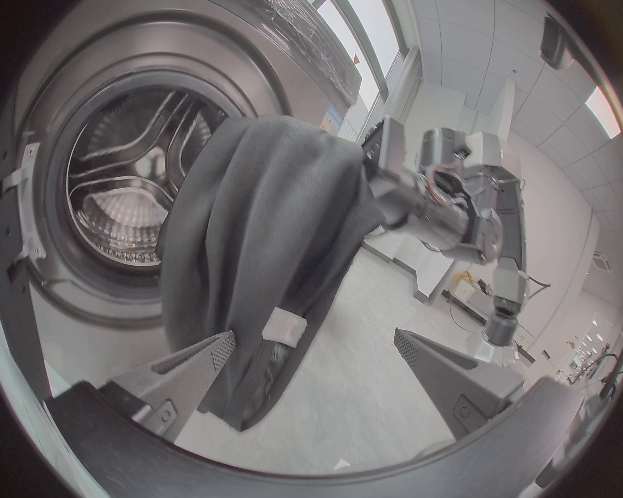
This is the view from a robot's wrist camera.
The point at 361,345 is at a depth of 0.72 metres.
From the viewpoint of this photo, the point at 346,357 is 0.62 metres away.
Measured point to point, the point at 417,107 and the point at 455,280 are 2.54 metres apart.
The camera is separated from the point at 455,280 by 1.84 metres.
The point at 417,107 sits 1.73 metres from the camera.
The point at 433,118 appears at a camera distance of 1.67 metres.
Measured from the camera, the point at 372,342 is 0.76 metres away.
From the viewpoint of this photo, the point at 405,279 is 1.99 metres away.
